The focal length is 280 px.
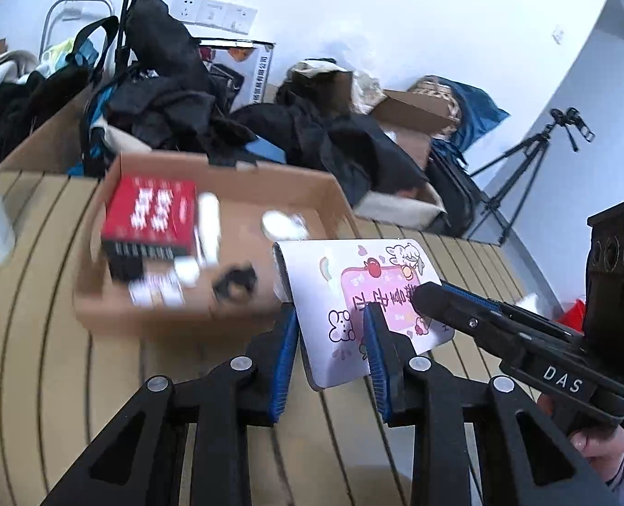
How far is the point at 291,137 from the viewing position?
0.627 m

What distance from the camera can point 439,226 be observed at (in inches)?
24.25

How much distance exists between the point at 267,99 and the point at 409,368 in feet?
2.826

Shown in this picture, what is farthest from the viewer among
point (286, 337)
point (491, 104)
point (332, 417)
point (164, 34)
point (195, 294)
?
point (491, 104)

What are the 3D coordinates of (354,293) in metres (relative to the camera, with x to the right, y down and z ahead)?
(0.021, 0.021, 0.142)

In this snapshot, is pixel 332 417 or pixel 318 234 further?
pixel 318 234

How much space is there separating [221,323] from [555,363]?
0.773 ft

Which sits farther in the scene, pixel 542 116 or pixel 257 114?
pixel 542 116

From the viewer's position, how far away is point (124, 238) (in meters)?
0.248

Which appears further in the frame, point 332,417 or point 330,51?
point 330,51

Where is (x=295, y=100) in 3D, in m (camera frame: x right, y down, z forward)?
(-0.047, -0.380, 0.635)

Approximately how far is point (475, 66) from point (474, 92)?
0.528 feet

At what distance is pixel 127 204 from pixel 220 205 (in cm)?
13.6

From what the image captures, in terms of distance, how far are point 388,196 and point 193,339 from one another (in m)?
0.437

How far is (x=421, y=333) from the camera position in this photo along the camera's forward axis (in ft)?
0.475

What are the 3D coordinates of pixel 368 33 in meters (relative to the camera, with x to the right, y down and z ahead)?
(0.160, -0.665, 0.652)

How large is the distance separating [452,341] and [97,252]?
483mm

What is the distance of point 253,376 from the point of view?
80 mm

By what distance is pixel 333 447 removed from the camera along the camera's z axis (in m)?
0.232

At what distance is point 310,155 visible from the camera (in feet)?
1.546

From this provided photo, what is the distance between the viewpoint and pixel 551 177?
162.0cm

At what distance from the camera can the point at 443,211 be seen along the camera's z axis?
0.610 metres

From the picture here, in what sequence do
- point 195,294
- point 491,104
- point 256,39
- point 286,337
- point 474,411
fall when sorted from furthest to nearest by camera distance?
point 491,104 → point 256,39 → point 195,294 → point 286,337 → point 474,411
